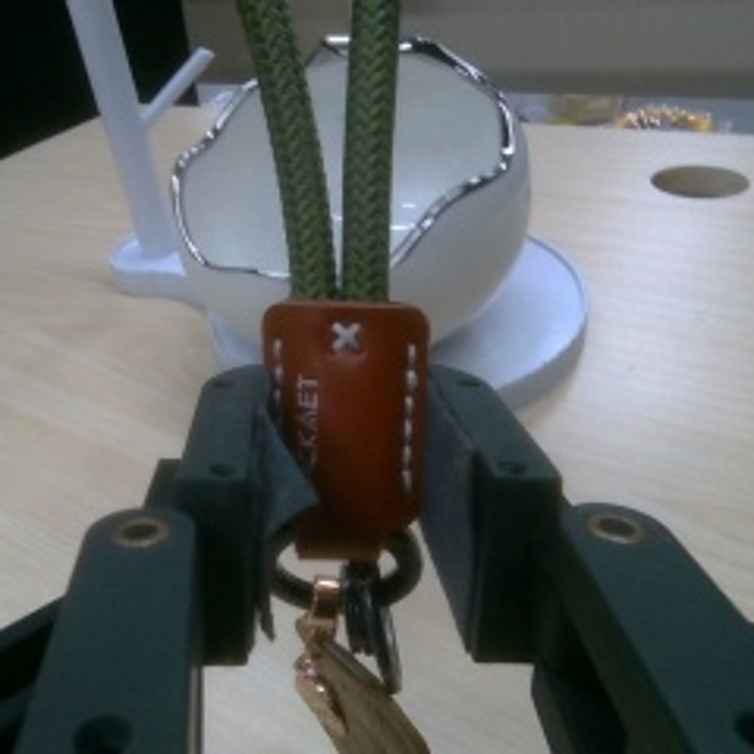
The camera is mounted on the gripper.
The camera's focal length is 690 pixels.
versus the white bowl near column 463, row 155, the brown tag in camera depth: closer
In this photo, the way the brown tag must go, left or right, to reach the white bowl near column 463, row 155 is right.
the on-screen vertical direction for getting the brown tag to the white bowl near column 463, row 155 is up
